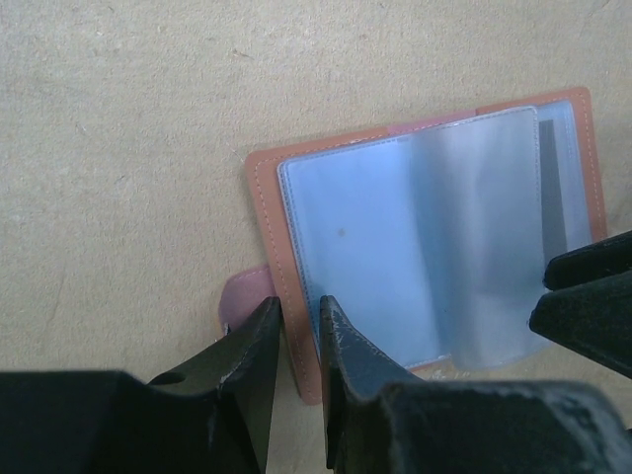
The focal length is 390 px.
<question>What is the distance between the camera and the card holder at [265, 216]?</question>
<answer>Around 0.15 m.</answer>
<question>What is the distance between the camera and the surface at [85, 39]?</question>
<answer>Around 0.13 m.</answer>
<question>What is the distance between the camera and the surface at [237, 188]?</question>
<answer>Around 0.15 m.</answer>
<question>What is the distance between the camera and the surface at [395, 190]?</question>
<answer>Around 0.15 m.</answer>
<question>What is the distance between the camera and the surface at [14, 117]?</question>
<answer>Around 0.13 m.</answer>
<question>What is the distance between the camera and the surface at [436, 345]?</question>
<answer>Around 0.16 m.</answer>
